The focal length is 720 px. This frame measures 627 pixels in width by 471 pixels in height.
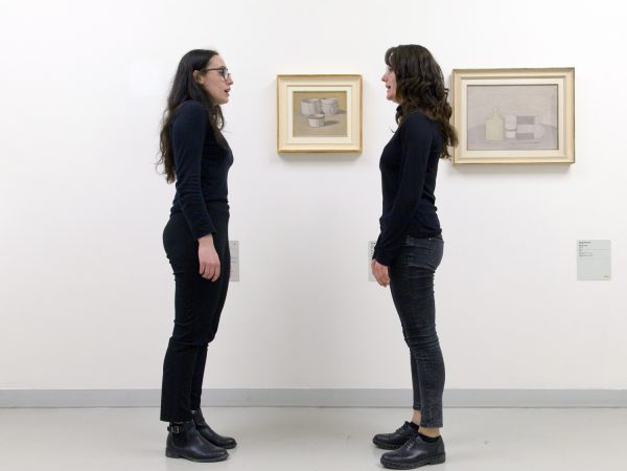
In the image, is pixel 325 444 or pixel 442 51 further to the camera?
pixel 442 51

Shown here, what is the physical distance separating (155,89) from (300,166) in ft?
2.38

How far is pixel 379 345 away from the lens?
10.4ft

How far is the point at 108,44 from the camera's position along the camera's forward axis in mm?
3218

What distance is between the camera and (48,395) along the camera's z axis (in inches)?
127

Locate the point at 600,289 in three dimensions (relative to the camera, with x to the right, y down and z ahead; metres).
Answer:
(1.26, 0.24, 3.11)

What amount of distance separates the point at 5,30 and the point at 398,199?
2031 millimetres

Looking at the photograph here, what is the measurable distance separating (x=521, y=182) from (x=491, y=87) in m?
0.43

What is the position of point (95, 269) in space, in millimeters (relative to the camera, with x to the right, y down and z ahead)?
(-972, 152, 3251)

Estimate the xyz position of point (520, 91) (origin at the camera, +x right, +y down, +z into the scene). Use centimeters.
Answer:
(90, -62, 309)

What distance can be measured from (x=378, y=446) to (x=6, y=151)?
2.07 meters

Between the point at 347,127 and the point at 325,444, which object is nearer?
the point at 325,444

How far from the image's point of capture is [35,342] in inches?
128

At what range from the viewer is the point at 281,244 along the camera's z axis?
3192mm

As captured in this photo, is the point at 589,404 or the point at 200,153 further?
the point at 589,404

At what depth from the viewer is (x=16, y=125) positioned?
326 centimetres

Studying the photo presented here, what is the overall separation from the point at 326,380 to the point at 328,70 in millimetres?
1359

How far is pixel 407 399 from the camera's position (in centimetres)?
313

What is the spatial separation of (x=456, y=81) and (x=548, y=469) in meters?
1.64

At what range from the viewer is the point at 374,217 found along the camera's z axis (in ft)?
10.4

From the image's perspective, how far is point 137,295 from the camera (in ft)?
10.6
